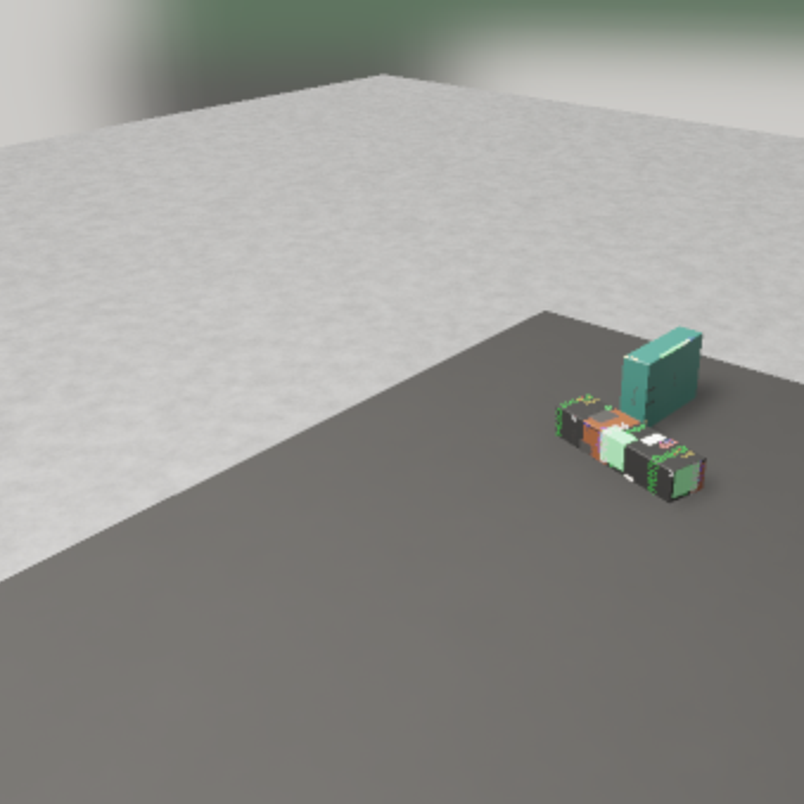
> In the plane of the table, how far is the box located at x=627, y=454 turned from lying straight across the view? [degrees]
about 58°
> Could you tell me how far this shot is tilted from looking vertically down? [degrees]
about 64°
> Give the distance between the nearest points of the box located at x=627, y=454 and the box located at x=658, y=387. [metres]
about 0.020 m
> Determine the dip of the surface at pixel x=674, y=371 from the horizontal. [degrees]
about 90°
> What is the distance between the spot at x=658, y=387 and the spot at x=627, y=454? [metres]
about 0.092 m
